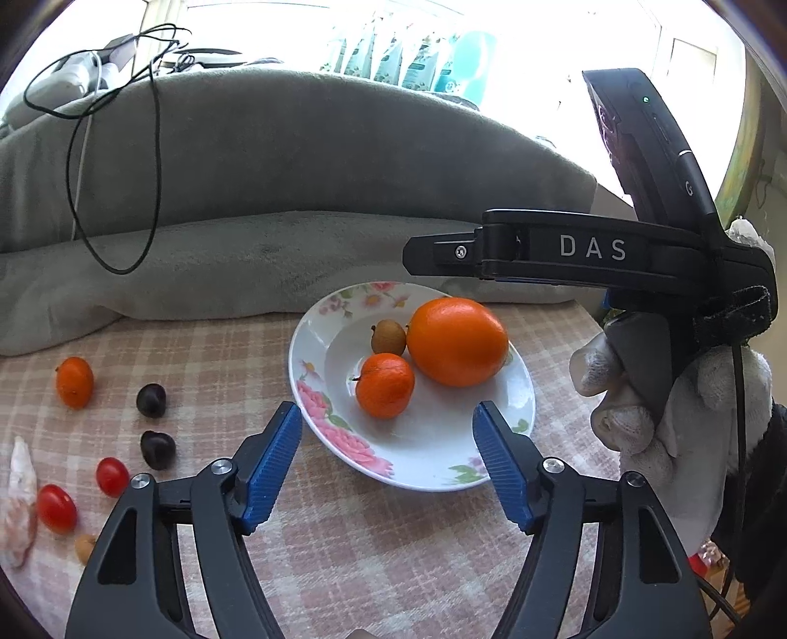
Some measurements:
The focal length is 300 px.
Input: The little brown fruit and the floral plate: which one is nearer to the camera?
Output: the floral plate
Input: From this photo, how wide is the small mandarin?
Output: 0.034 m
